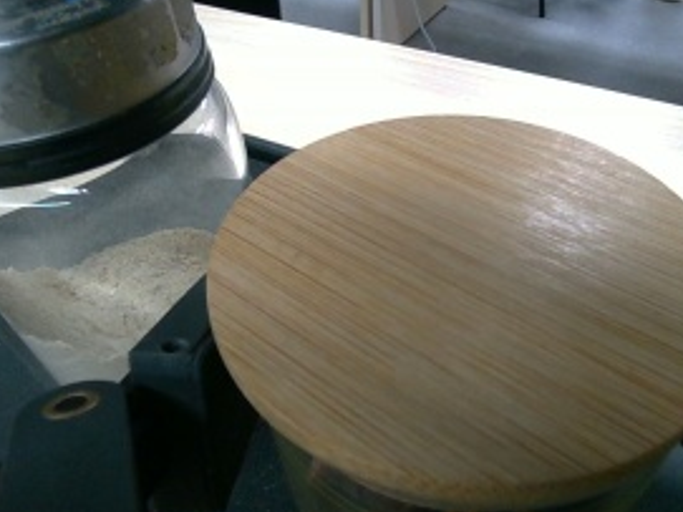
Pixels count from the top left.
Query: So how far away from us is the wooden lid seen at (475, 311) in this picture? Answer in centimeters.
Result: Looks like 5.8 cm.
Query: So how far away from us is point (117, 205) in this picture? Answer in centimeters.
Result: Looks like 8.6 cm.
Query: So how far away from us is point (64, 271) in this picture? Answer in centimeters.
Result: Looks like 9.2 cm.
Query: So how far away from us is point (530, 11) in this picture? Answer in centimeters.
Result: Looks like 195.3 cm.
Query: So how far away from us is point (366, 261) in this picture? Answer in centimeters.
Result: Looks like 6.4 cm.
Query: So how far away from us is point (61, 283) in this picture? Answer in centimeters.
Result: Looks like 9.4 cm.
